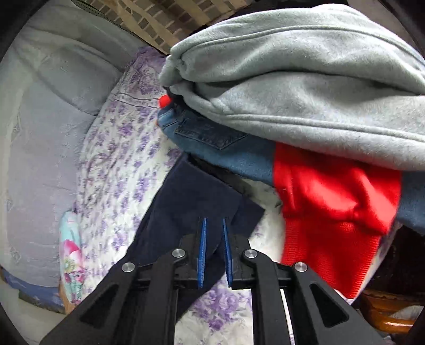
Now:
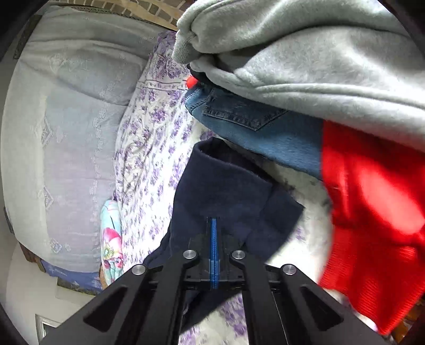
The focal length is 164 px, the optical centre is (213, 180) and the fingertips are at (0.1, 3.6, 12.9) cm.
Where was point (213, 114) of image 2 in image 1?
[184, 134]
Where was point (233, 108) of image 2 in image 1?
[202, 130]
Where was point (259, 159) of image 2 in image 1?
[220, 172]
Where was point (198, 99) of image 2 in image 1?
[171, 118]
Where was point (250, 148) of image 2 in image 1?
[215, 163]
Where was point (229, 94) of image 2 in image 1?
[199, 117]
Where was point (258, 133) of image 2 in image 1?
[222, 151]
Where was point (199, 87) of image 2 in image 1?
[172, 107]
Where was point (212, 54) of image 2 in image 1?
[193, 82]
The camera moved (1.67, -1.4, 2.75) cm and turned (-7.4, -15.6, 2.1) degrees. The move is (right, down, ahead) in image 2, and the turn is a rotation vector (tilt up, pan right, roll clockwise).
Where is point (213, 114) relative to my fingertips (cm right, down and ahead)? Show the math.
Same point in image 1: (184, 134)
Lens distortion: too large to triangulate
Depth ≈ 19.4 cm
Right of the camera ≈ 0.1 cm
Down from the camera ≈ -8.2 cm
Offset = (right, down, depth) − fingertips = (0.1, -8.2, 19.4) − (0.1, 3.6, 12.9) = (0.0, -11.8, 6.5) cm
Would the fingertips close on that exact spot? no
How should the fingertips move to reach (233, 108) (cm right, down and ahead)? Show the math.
Same point in image 1: (202, 130)
Lens distortion: too large to triangulate
Depth ≈ 17.2 cm
Right of the camera ≈ 2.3 cm
Down from the camera ≈ -8.1 cm
Offset = (right, down, depth) − fingertips = (2.3, -8.1, 17.2) − (0.1, 3.6, 12.9) = (2.2, -11.7, 4.3) cm
Would the fingertips close on that exact spot? no
